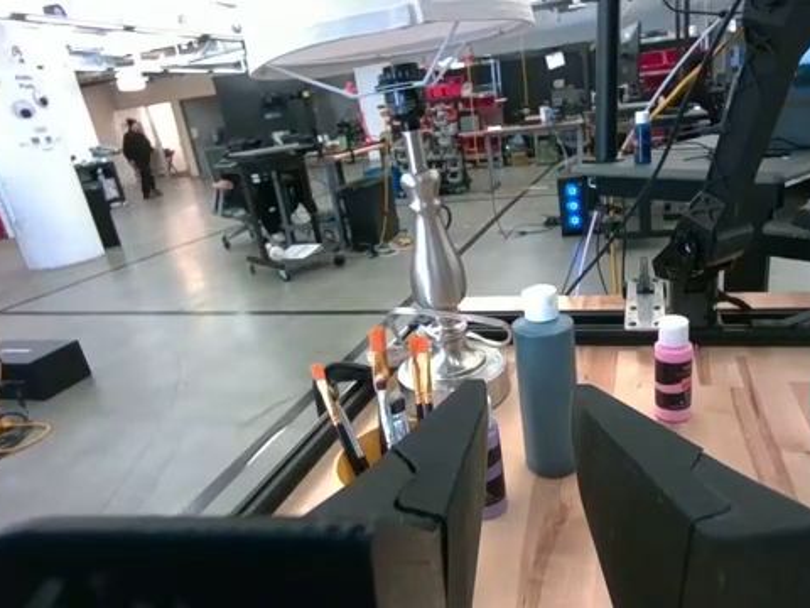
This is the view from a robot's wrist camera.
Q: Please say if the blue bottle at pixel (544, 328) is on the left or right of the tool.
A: Right
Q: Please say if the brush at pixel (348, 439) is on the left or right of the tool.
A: Left
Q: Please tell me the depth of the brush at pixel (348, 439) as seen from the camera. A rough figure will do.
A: Roughly 35 centimeters
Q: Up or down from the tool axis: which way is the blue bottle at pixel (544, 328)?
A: Down
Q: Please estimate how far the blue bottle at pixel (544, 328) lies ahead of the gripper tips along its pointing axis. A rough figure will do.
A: Roughly 30 centimeters
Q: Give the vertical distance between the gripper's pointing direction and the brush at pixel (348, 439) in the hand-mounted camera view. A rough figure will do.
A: Down: 15 centimeters
